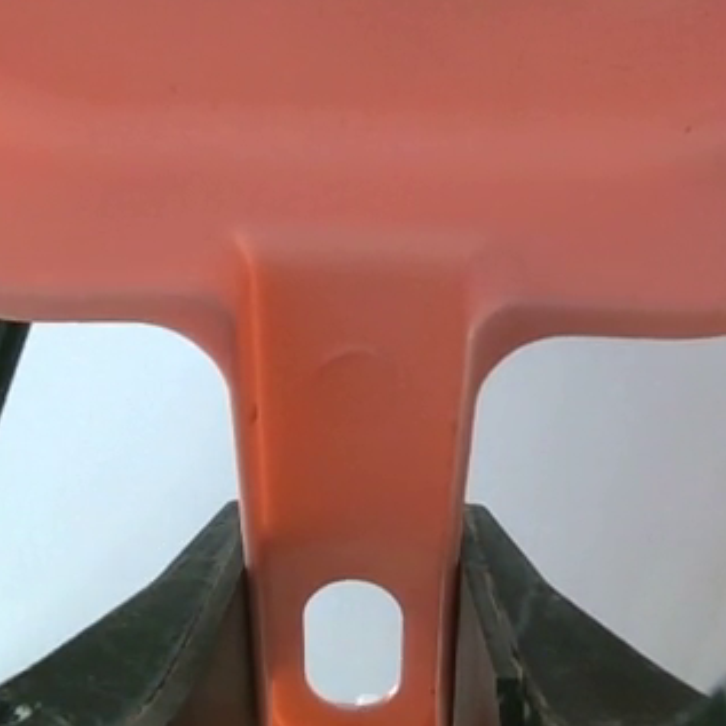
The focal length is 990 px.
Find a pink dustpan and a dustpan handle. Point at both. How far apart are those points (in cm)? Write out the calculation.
Pink dustpan: at (381, 115), depth ≈ 11.2 cm
Dustpan handle: at (353, 321), depth ≈ 10.4 cm
Difference in the image plane ≈ 2.4 cm
Depth difference = 11.2 - 10.4 = 0.8 cm
Straight-line distance = sqrt(difference in the image plane^2 + depth difference^2) = sqrt(2.4^2 + 0.8^2) = 2.5 cm
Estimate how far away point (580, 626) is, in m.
0.09
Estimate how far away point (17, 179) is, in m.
0.11
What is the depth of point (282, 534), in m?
0.11
